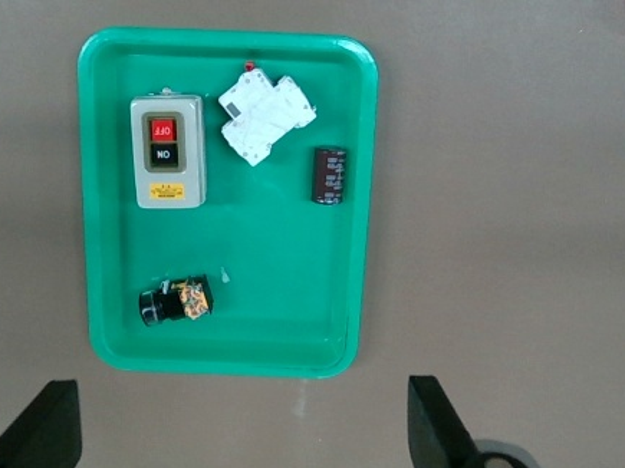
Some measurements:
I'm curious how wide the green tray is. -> 26.0 cm
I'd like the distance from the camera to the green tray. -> 55.1 cm
